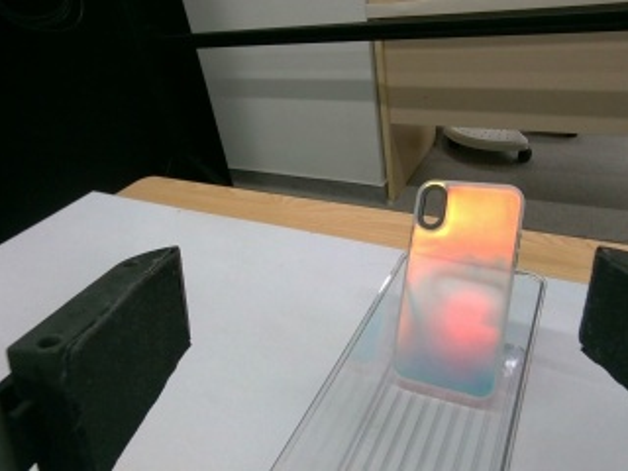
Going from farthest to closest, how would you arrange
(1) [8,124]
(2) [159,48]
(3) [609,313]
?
(2) [159,48], (1) [8,124], (3) [609,313]

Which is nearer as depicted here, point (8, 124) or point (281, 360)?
point (281, 360)

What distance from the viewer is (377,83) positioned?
4.662 ft

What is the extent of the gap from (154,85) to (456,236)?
4.764 feet

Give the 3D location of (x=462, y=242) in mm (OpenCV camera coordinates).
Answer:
(102, 5, 286)

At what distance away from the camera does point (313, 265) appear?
43.9cm

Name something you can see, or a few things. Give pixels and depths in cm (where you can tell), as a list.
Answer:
- clear ribbed plastic rack (415, 432)
- iridescent phone case (460, 287): 28.4 cm

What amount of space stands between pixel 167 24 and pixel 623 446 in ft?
5.30

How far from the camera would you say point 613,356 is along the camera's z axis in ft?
0.27

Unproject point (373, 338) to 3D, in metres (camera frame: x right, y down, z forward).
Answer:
(0.040, 0.069, 0.282)

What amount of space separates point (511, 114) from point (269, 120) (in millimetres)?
924

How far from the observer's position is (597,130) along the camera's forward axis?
3.840 feet

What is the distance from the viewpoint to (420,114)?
1.43 m

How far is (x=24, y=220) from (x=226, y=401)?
1.28 m

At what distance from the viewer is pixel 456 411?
0.28 meters

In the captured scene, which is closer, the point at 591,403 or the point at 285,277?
the point at 591,403

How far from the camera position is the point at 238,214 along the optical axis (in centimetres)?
59.4

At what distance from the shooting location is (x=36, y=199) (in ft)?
4.39
